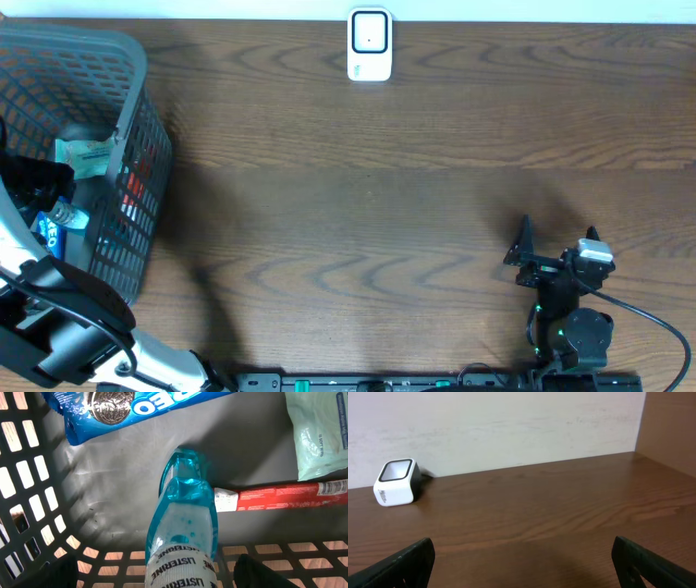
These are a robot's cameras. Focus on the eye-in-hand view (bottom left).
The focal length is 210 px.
How far does the hand have to reach forward to get level with the red box at (285, 495)? (in inches) Answer in a sentence.
Looking down the gripper's axis, the fingertips are behind the red box at (285, 495) by 4.9 inches.
Along the approach direction, how far is the pale tissue pack at (321, 422) past the fingertips? (in inches) Answer in a sentence.
Looking down the gripper's axis, the fingertips are behind the pale tissue pack at (321, 422) by 4.5 inches.
How should I move, left or right, to get my gripper in line with the red box at (285, 495)? Answer in a sentence.
To center on the red box at (285, 495), the arm must translate right.
How far should you strafe to line up with the pale tissue pack at (321, 422)? (in inches) Answer in a sentence.
The horizontal offset in the image from the tool tip to the pale tissue pack at (321, 422) is 5.7 inches to the right.
